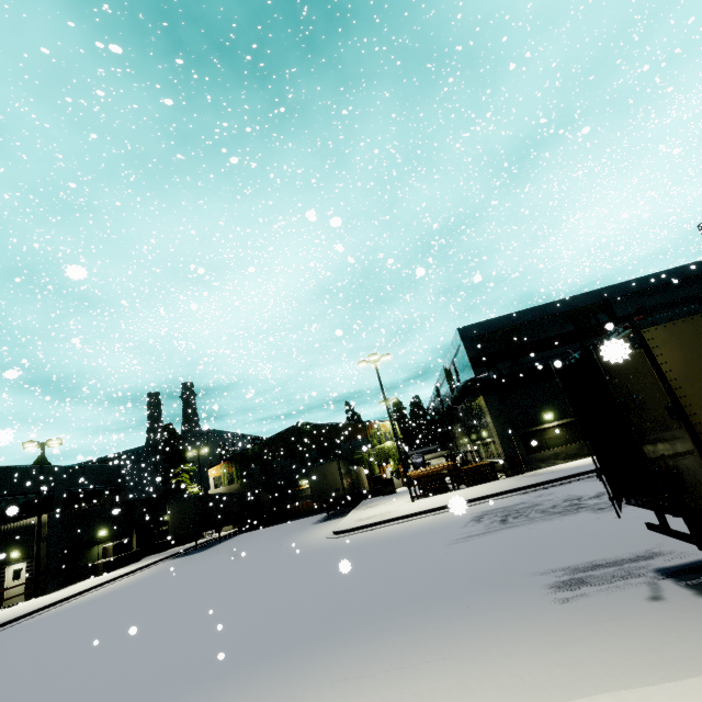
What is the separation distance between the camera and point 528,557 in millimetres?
8492

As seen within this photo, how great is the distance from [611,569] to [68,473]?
44.4 meters

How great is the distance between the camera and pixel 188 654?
7.91 metres

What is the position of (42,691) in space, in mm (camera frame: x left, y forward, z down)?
(6948, 7898, 7664)

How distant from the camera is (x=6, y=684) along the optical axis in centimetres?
891

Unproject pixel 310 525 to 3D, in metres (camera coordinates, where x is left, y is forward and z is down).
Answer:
(2.97, 26.00, 12.96)

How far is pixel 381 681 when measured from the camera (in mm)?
5062

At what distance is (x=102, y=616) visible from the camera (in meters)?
13.7

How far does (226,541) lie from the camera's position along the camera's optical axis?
30.5 meters

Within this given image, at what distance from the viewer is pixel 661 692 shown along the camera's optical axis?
3.28 metres

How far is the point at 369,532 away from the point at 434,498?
236 inches

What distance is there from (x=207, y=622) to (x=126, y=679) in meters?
2.58

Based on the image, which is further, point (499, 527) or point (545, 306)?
point (545, 306)

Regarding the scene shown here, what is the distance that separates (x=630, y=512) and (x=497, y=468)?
18.6m

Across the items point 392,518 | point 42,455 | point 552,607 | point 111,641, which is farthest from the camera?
point 42,455

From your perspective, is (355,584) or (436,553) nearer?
(355,584)

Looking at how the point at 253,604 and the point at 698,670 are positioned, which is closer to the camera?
the point at 698,670

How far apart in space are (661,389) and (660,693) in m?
3.37

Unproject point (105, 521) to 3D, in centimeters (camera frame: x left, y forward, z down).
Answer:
(1993, 2853, 1386)

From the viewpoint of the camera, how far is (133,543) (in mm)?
30547

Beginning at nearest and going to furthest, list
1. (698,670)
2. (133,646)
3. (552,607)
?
(698,670) < (552,607) < (133,646)

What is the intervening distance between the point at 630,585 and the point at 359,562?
8253mm

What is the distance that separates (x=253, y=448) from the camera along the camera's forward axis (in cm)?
4444
